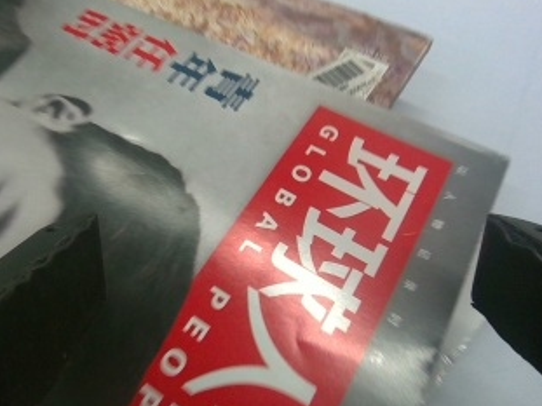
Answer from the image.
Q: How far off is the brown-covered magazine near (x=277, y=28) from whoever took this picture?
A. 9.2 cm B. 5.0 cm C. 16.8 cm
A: C.
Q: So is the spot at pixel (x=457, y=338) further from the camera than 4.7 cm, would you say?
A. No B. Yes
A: B.
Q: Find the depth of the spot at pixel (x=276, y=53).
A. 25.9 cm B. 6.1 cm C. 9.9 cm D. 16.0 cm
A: D.
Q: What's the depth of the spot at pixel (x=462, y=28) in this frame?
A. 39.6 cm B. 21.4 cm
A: B.
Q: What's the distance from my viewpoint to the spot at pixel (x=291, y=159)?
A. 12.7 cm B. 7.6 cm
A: A.
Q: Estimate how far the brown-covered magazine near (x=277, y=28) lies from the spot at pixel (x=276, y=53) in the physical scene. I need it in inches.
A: 0.6 in
